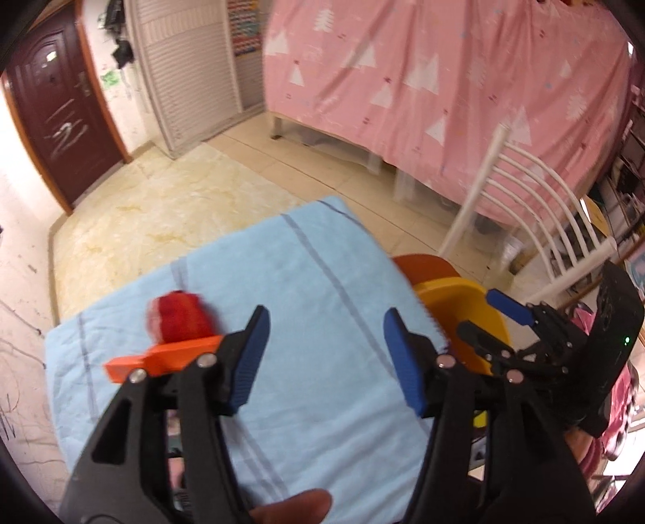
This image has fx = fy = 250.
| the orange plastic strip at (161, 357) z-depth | 19.5 cm |
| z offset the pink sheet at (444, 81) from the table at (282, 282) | 57.0 cm |
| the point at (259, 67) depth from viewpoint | 178.2 cm |
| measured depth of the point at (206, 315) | 23.7 cm |
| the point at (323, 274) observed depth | 28.7 cm |
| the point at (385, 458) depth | 17.2 cm |
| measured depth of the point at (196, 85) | 142.9 cm |
